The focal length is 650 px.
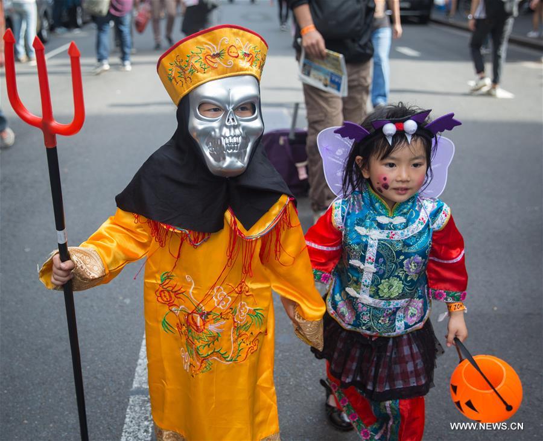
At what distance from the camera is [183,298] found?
2.16 m

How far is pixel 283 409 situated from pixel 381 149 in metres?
1.40

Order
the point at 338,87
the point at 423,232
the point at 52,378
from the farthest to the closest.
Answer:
the point at 338,87, the point at 52,378, the point at 423,232

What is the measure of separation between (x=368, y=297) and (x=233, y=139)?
81cm

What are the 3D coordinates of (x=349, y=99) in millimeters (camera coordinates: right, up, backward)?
(558, 868, -4648)

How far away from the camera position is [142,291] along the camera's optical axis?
159 inches

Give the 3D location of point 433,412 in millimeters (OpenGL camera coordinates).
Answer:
(752, -893, -2998)

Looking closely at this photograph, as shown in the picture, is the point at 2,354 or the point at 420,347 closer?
the point at 420,347

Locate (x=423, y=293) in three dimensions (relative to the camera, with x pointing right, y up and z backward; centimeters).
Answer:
(58, -28, -245)

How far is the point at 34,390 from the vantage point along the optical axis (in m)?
3.12

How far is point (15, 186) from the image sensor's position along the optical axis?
5746mm

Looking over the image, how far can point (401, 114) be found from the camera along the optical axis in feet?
7.57

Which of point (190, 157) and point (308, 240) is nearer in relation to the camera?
point (190, 157)

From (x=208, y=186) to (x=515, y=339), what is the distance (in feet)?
7.54

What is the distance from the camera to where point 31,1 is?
409 inches

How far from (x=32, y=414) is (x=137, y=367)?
0.56m

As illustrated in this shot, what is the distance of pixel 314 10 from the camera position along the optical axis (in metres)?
4.17

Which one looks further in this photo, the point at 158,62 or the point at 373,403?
the point at 373,403

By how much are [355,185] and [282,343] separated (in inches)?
55.5

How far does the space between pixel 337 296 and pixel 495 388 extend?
2.13 ft

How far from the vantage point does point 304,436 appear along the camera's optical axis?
2.84m

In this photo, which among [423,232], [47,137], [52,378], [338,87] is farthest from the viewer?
[338,87]

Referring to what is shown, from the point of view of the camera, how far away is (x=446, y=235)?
234 centimetres
